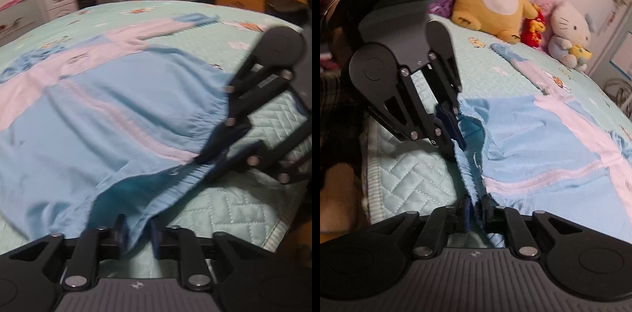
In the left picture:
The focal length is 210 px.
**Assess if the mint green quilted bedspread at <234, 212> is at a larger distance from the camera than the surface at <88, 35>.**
no

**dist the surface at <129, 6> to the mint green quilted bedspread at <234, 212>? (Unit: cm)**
124.8 centimetres

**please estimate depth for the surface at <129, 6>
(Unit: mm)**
984 millimetres

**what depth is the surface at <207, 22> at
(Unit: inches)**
22.2 inches

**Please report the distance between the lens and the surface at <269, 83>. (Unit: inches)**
5.9 inches

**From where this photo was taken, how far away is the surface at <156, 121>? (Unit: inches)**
9.2 inches

